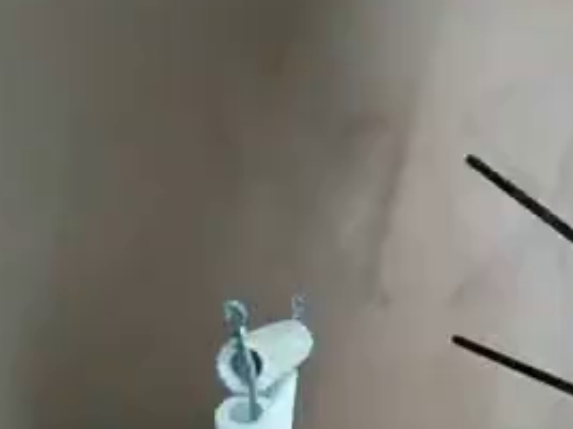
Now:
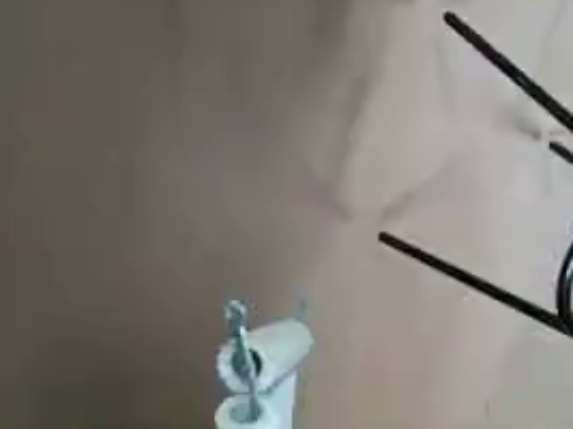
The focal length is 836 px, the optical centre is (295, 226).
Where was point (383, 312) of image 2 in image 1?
[429, 381]
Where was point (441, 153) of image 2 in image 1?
[476, 241]
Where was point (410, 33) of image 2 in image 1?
[450, 142]
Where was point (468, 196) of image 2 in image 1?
[500, 277]
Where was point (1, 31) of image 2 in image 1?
[127, 151]
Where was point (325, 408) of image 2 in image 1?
out of view
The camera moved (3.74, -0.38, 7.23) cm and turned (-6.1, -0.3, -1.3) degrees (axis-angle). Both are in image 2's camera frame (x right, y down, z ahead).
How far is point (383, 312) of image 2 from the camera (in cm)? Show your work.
Same point in image 1: (429, 381)
Lens distortion: small
Without the rotation = (429, 381) rotated by (6.1, 0.3, 1.3) degrees = (429, 293)
Disparity in x = 429 - 383 = 46 px
Pixels from centre = 429 - 295 = 134 px
Depth = (focal length × move right - pixels from centre × move ahead) / disparity = (836 × 3.74 - 134 × 7.23) / 46 = (3126.64 - 968.82) / 46 = 2157.82 / 46 = 46.9 cm
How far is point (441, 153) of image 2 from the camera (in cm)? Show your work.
Same point in image 1: (476, 241)
Lens distortion: small
Without the rotation = (476, 241) rotated by (6.1, 0.3, 1.3) degrees = (482, 156)
Disparity in x = 482 - 441 = 41 px
Pixels from centre = 482 - 295 = 187 px
Depth = (focal length × move right - pixels from centre × move ahead) / disparity = (836 × 3.74 - 187 × 7.23) / 41 = (3126.64 - 1352.01) / 41 = 1774.63 / 41 = 43.3 cm
